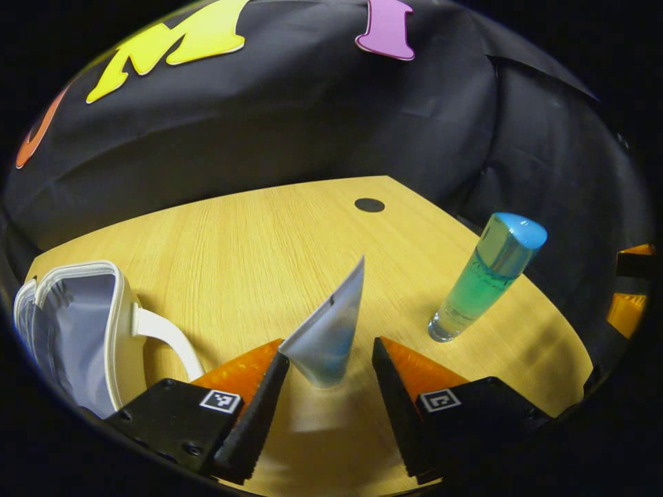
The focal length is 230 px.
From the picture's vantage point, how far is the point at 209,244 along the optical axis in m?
0.283

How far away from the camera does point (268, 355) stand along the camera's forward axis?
116mm

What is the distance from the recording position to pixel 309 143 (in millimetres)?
395

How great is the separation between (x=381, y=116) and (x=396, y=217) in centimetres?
27.8

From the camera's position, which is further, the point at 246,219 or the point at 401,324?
the point at 246,219

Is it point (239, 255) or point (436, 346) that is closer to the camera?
point (436, 346)

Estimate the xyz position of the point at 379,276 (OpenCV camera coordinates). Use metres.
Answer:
(0.056, 0.037, 0.251)

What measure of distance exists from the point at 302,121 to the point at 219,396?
1.501 ft

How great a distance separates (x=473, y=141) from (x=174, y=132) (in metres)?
0.789

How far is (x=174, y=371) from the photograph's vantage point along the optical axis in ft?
0.428

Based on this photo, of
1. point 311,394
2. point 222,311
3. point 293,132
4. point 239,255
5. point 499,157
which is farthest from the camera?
point 499,157

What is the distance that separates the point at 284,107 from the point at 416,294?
0.415m

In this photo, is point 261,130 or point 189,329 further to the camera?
point 261,130

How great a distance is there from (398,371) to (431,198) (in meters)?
0.650

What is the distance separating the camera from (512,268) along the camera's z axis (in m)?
0.096

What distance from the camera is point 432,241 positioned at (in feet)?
1.038

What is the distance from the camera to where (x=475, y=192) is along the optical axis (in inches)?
24.01

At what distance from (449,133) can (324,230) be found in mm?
510

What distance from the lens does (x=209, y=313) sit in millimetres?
193

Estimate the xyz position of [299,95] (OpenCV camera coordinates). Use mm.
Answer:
(-62, -329, 315)

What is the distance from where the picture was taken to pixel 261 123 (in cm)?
32.9

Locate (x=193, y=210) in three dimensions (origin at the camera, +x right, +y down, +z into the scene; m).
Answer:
(-0.270, -0.085, 0.359)

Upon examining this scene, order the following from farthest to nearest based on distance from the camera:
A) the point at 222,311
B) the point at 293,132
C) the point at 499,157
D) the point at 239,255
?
the point at 499,157
the point at 293,132
the point at 239,255
the point at 222,311
